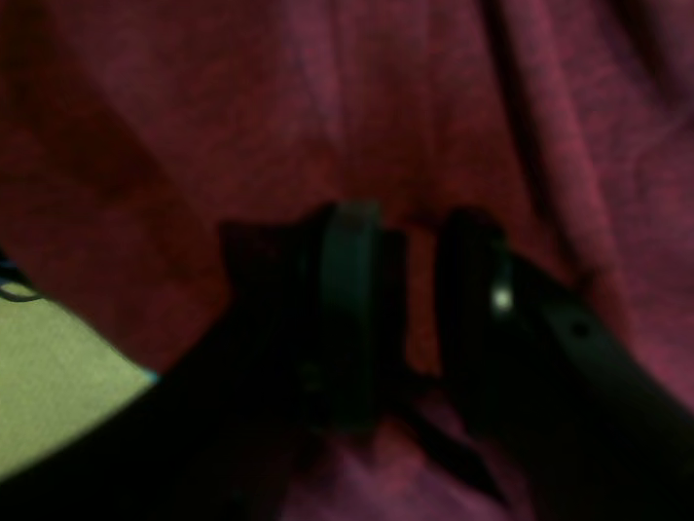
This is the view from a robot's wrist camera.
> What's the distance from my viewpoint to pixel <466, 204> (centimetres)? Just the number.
10.1
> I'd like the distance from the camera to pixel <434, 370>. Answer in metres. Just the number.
0.104
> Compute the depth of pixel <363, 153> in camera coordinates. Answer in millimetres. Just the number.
103
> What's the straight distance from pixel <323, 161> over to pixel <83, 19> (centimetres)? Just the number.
5.0
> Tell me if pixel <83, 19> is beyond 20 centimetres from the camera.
No.
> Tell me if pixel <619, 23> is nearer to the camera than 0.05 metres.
No.
